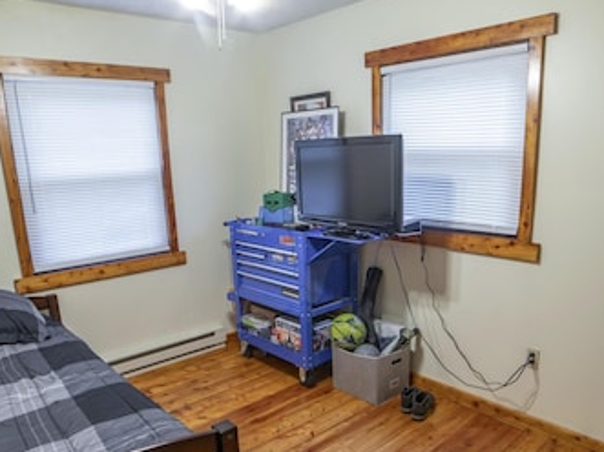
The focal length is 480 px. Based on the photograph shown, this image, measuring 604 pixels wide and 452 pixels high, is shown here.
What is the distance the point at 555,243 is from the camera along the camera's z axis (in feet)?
7.61

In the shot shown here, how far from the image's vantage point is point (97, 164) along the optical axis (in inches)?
124

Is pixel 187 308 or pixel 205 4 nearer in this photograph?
pixel 205 4

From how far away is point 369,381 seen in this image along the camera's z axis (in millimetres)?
2761

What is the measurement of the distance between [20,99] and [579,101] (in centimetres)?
290

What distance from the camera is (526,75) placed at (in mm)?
2383

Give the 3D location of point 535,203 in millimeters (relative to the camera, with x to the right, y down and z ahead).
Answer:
(1147, -99, 2375)

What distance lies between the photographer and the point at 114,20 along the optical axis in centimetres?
315

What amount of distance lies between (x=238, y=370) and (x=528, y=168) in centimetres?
221

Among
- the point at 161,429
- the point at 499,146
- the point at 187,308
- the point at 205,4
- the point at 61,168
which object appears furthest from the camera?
the point at 187,308

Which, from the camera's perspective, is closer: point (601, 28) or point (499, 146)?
point (601, 28)

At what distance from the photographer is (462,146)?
2.67 meters

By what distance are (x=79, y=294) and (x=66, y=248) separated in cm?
30

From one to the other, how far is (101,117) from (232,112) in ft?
3.12

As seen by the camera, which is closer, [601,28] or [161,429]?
[161,429]

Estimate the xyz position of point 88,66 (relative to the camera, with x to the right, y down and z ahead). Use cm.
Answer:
(-127, -93, 304)

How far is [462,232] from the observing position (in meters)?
2.69

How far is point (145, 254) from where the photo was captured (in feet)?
11.0

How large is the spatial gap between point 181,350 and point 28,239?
4.11 feet

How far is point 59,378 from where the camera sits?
6.39 ft

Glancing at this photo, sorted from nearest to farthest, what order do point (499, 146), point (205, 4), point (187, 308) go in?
point (205, 4) → point (499, 146) → point (187, 308)

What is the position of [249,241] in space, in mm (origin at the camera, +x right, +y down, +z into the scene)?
(-359, 124, 3309)

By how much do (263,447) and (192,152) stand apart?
210 cm
